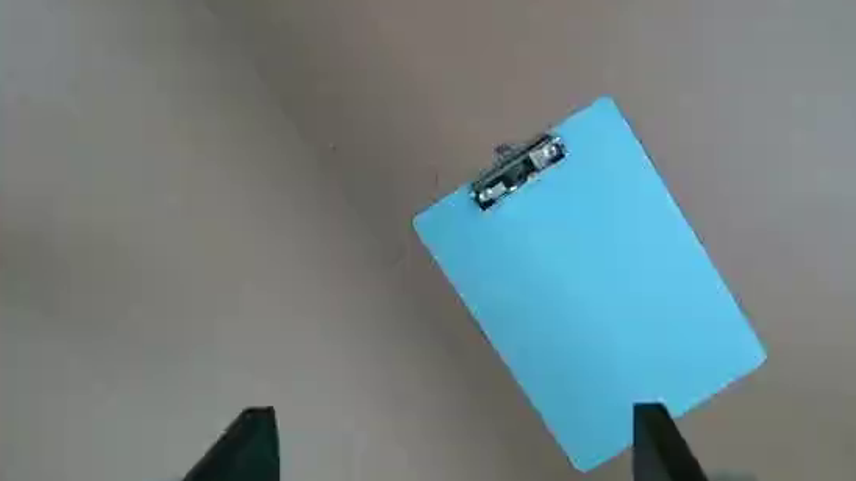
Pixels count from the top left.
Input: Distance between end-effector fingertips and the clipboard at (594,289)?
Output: Around 44.6 centimetres
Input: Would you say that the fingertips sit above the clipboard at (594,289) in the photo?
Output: No
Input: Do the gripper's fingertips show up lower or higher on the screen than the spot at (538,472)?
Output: Higher
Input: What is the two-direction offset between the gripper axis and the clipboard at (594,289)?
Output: 10.4 centimetres right, then 8.6 centimetres down
